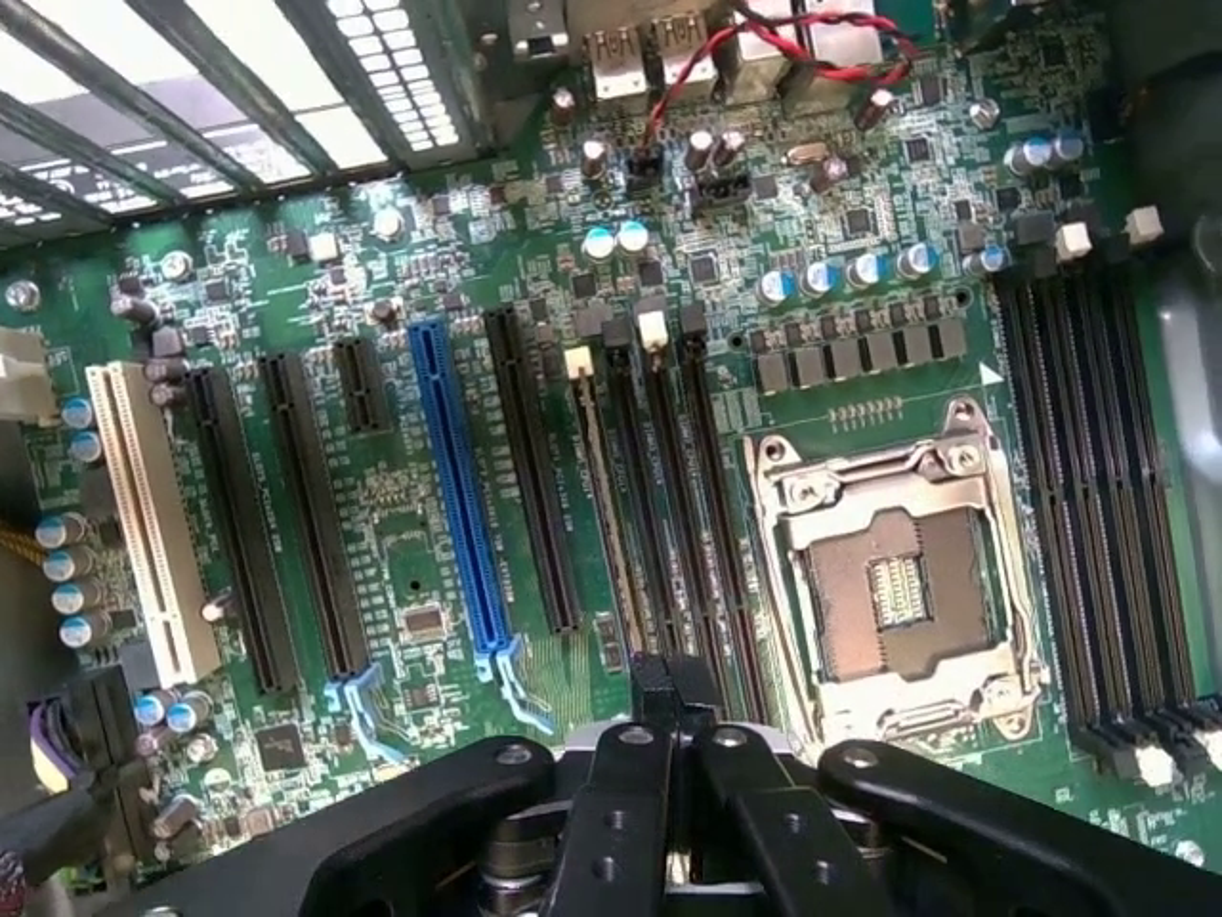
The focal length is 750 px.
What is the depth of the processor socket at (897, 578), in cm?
21.7
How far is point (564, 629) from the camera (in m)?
0.205
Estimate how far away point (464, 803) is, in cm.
9.3
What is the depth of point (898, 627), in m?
0.217
